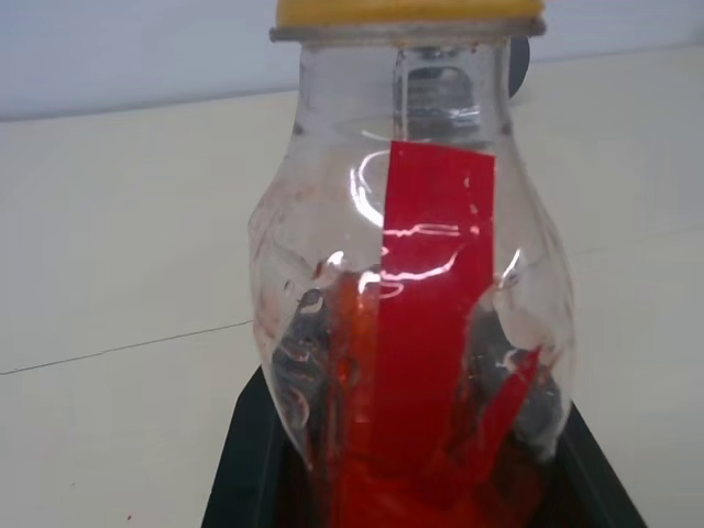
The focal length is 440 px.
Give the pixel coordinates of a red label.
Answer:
(429, 330)

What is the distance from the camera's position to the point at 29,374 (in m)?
0.215

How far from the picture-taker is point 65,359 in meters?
0.221

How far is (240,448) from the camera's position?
2.40 inches

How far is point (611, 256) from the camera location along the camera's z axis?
9.86 inches

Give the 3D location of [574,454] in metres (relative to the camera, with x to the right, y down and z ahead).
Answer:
(0.033, 0.028, 0.064)

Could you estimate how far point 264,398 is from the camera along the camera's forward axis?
0.069m

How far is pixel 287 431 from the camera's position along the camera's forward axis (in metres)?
0.063

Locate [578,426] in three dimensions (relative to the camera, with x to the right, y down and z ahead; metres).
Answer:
(0.038, 0.027, 0.071)

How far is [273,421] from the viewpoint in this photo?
64 mm

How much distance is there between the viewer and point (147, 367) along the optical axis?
0.213 m
